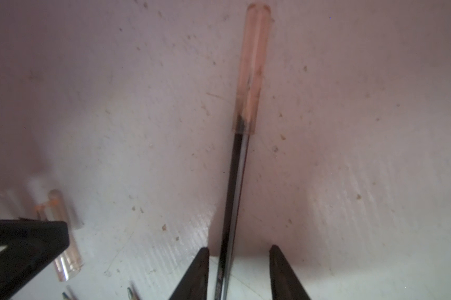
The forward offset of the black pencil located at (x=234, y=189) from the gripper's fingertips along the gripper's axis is 12 mm.
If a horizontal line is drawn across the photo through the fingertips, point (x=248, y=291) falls below it.
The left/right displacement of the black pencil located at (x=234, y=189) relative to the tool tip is 4 mm to the left.
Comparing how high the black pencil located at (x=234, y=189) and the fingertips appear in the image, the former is higher.
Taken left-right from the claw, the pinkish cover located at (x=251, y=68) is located 4 mm to the right.
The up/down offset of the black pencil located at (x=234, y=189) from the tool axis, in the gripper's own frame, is 32 mm up.
